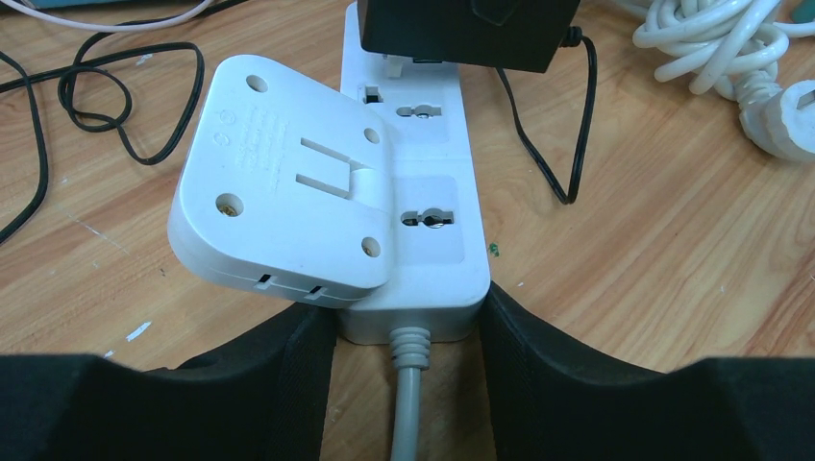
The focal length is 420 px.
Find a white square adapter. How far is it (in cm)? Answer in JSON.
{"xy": [327, 211], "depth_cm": 10.4}
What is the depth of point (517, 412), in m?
0.100
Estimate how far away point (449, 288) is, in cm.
12.0
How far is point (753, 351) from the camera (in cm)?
14.7
